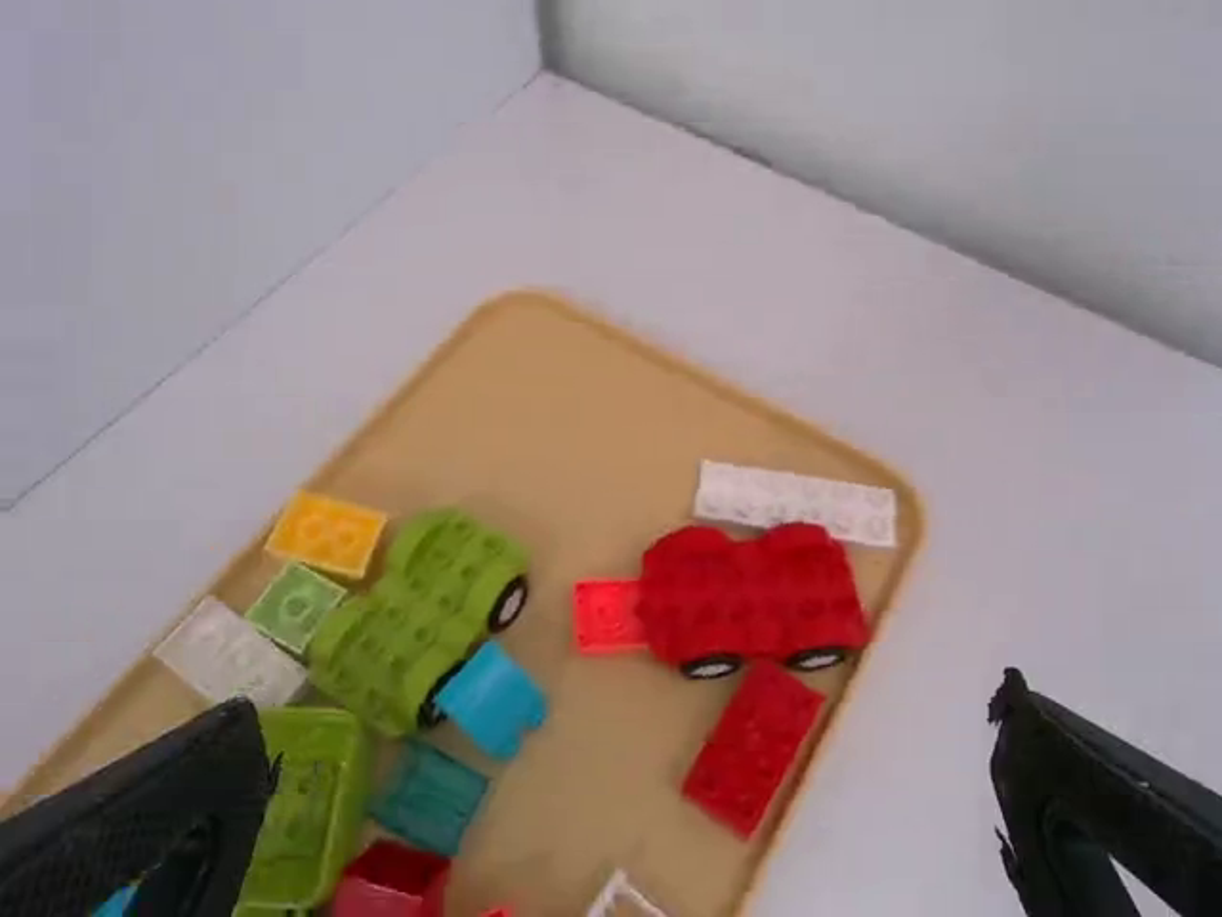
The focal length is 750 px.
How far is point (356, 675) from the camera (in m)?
0.302
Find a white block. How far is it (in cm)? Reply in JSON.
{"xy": [793, 505], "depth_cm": 36.0}
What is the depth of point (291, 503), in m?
0.346
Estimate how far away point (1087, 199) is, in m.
0.421
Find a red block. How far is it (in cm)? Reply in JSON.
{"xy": [758, 751], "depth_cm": 29.4}
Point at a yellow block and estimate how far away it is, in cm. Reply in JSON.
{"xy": [327, 532], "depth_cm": 33.8}
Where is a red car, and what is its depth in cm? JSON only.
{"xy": [751, 600], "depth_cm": 31.5}
